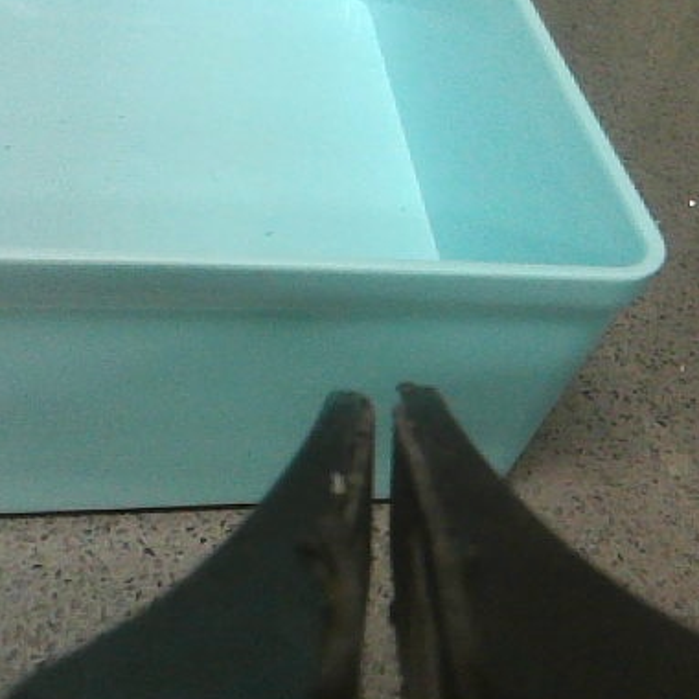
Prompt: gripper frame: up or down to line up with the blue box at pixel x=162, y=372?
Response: In the end effector's frame, the vertical direction toward the blue box at pixel x=162, y=372 is down.

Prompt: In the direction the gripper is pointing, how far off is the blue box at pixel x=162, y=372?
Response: About 7.8 cm along the axis.

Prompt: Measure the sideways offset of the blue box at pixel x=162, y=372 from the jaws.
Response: For the blue box at pixel x=162, y=372: 4.6 cm left.

